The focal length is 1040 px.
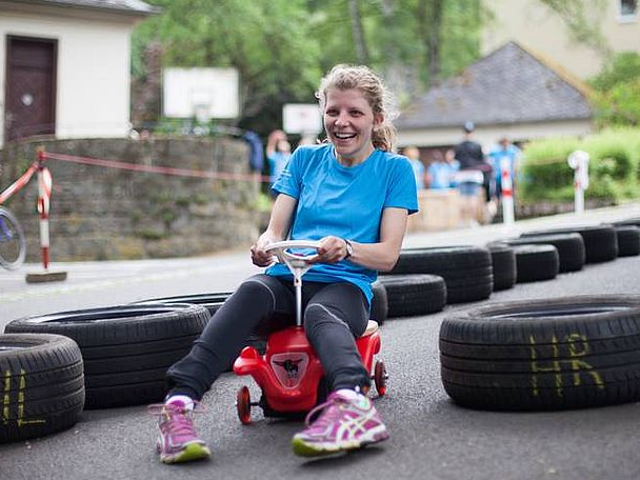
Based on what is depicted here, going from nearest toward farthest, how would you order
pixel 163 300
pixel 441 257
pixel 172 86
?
pixel 163 300
pixel 441 257
pixel 172 86

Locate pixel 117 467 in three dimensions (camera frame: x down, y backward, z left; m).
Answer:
(0.81, -3.75, 0.72)

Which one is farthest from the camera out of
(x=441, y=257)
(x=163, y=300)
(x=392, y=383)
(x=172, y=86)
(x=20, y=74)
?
(x=172, y=86)

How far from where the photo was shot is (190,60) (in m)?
41.6

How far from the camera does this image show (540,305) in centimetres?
466

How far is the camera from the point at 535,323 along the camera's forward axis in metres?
4.02

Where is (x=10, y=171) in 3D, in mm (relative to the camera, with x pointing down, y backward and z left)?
(-1312, -19959, 5883)

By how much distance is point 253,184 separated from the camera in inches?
830

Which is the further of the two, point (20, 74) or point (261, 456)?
point (20, 74)

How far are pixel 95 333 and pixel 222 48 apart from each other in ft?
122

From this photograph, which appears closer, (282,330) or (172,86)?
(282,330)

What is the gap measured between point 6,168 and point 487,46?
37888mm

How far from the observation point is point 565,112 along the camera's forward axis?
135ft

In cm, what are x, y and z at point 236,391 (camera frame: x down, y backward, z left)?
(75, -522, 41)

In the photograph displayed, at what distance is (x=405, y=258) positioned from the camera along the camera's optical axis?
8.19 metres

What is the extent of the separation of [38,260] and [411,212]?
51.7 feet

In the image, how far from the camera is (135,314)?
5.37m

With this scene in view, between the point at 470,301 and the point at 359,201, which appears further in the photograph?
the point at 470,301

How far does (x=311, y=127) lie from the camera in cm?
3774

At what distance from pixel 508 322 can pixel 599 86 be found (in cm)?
4115

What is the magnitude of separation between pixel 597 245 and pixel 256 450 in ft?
24.1

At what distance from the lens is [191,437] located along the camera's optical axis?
368cm

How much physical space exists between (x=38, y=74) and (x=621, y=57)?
2713 cm
